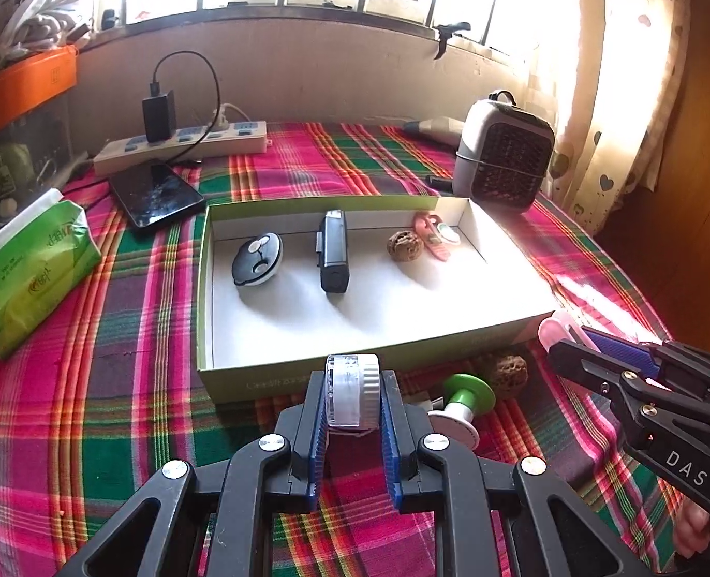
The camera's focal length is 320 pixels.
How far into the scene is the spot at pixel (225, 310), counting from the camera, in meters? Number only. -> 0.197
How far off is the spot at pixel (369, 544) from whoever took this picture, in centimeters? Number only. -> 11.5
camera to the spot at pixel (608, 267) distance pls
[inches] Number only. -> 13.3
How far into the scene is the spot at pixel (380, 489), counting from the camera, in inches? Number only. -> 5.4
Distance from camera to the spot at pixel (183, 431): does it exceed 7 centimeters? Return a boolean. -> true
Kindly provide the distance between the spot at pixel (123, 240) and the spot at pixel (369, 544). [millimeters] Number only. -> 296
